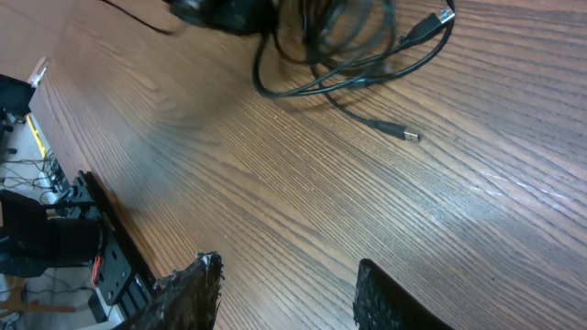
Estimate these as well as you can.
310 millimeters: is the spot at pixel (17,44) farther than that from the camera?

yes

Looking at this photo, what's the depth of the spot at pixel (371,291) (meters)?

0.078 meters

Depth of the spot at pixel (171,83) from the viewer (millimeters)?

466 millimeters

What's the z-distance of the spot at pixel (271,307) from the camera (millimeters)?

310 millimeters

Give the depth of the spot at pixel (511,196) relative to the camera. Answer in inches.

8.9 inches

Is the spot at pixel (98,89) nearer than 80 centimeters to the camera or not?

yes

